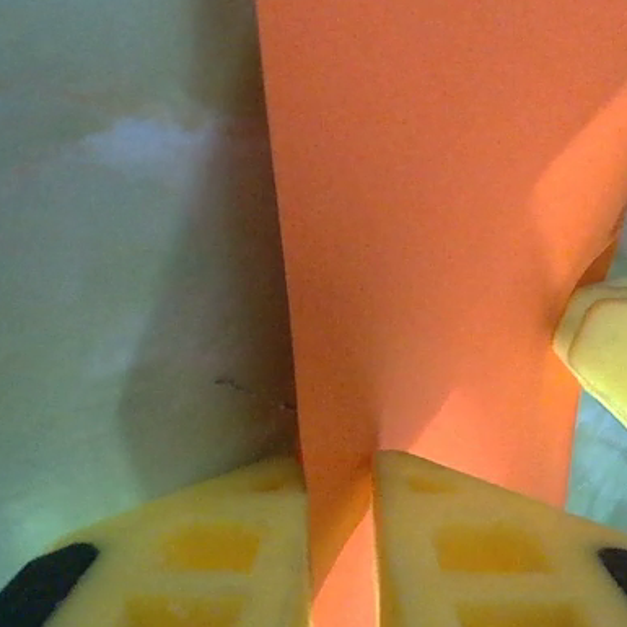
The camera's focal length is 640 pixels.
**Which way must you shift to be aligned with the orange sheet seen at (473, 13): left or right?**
right

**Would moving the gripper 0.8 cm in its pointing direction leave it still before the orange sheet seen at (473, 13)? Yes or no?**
yes

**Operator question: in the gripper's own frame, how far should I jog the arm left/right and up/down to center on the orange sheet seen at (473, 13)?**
right by 1.7 cm, up by 5.8 cm

